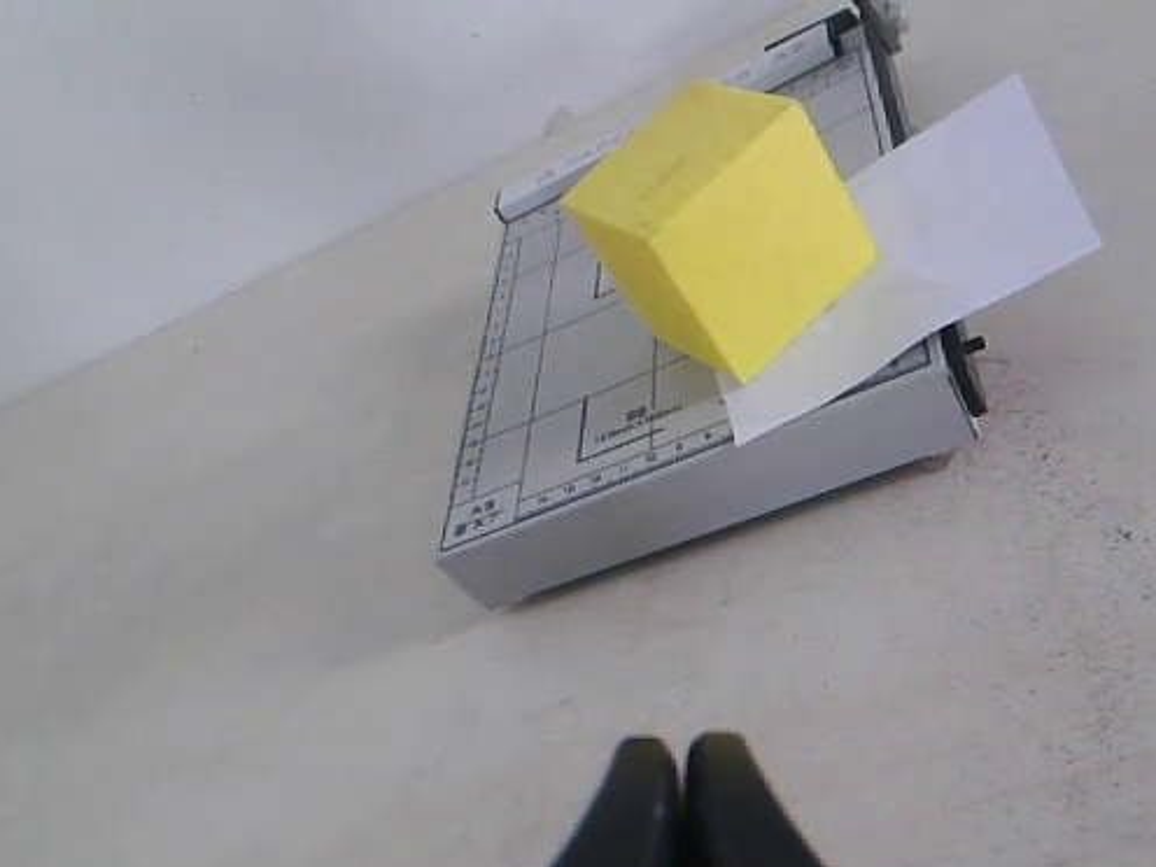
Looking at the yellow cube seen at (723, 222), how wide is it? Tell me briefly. 8 cm or so.
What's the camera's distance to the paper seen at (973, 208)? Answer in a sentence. It's about 35 cm away.
